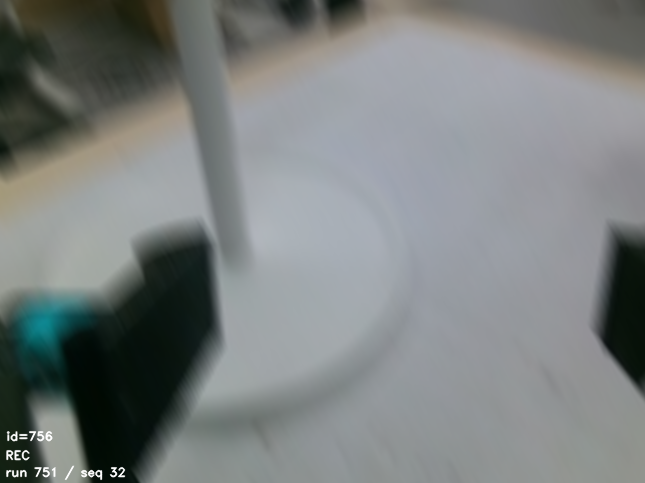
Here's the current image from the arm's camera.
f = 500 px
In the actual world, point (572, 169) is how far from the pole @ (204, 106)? 295 mm
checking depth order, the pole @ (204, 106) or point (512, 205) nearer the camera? the pole @ (204, 106)
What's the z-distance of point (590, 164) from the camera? 389 mm
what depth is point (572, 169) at 383 mm
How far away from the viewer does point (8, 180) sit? 407 mm
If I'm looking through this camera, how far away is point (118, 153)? 409 mm
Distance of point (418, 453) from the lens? 223 mm
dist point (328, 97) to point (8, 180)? 273 mm
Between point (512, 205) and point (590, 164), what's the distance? 96 mm
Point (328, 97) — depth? 469 mm
